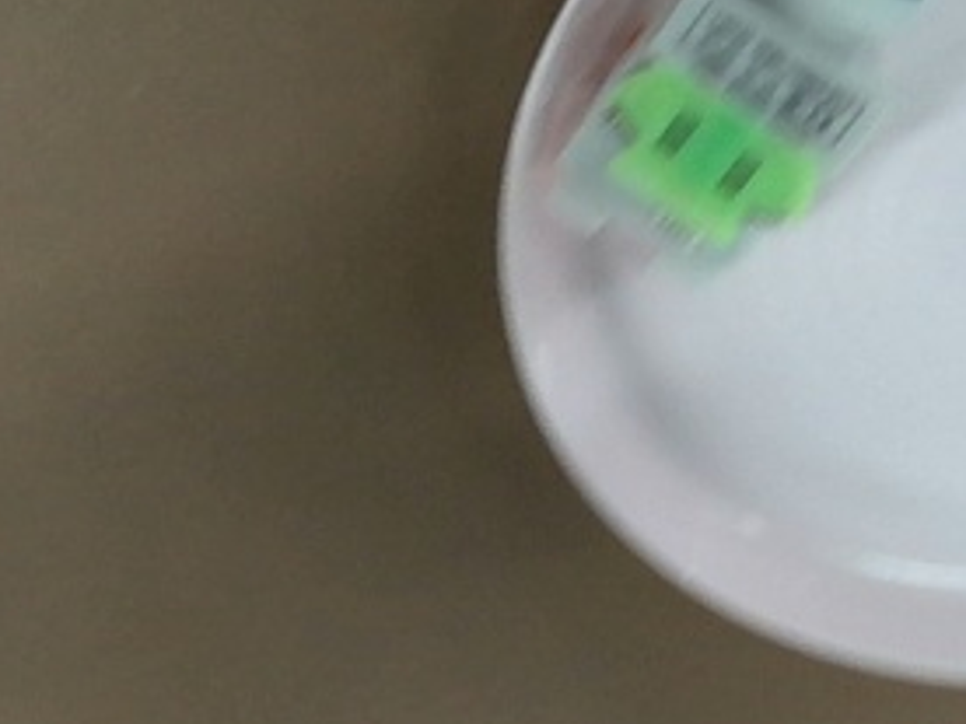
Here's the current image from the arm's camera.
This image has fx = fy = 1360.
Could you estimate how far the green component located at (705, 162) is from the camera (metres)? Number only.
0.217
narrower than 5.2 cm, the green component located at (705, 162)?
Yes.
